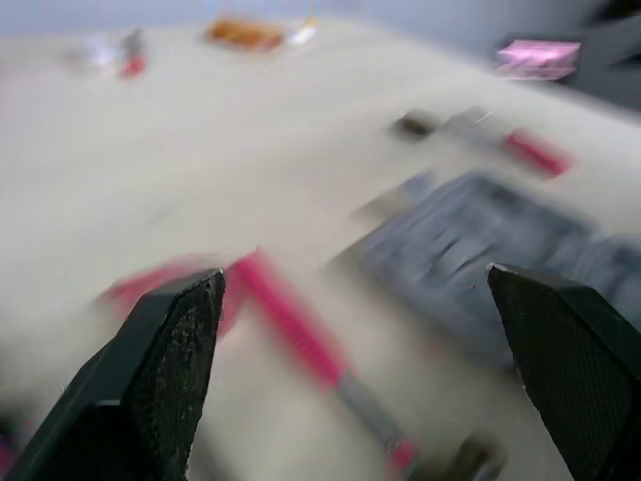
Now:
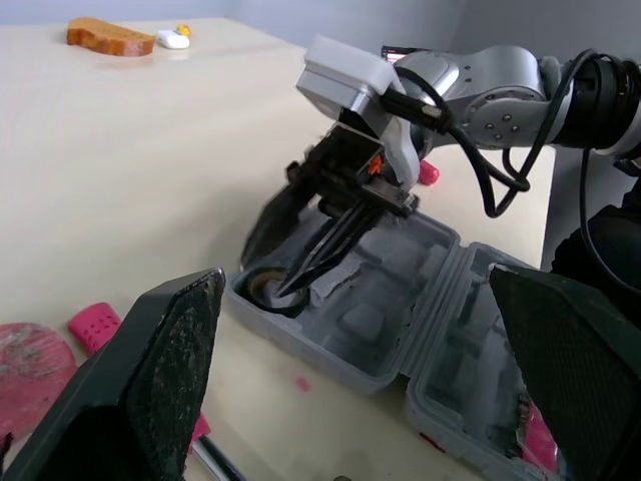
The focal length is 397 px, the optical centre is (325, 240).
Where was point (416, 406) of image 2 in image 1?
hidden
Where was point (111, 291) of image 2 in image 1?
[255, 247]
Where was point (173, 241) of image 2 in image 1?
[305, 209]
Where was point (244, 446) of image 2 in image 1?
[374, 395]
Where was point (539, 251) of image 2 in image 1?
out of view
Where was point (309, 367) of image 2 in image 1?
[434, 335]
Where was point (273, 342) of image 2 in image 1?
[399, 307]
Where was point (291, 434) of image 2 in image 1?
[418, 392]
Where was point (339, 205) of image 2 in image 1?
moved
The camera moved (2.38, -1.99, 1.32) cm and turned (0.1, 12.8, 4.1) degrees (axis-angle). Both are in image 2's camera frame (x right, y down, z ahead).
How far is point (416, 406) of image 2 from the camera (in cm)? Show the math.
Same point in image 1: hidden, so can't triangulate
Depth ~ 20.1 cm
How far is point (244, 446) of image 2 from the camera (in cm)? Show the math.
Same point in image 1: (374, 395)
Lens distortion: small
Corrected for the turn = (374, 395) rotated by (-0.1, -12.8, -4.1) degrees = (296, 394)
Parallax in x = 296 - 244 = 52 px
Pixels from centre = 296 - 325 = -29 px
Depth = (focal length * move right - pixels from centre * move ahead) / parallax = (397 * 2.38 - (-29) * 1.32) / 52 = (944.86 - (-38.28)) / 52 = 983.14 / 52 = 18.9 cm
